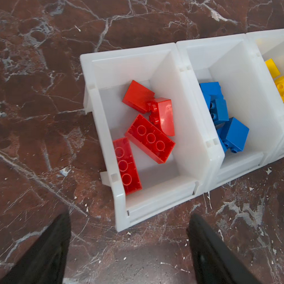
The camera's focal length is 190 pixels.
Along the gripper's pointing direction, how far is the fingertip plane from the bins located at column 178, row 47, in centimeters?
18.9 cm ahead.
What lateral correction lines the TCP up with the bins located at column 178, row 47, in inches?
Close to 2.5 in to the right.
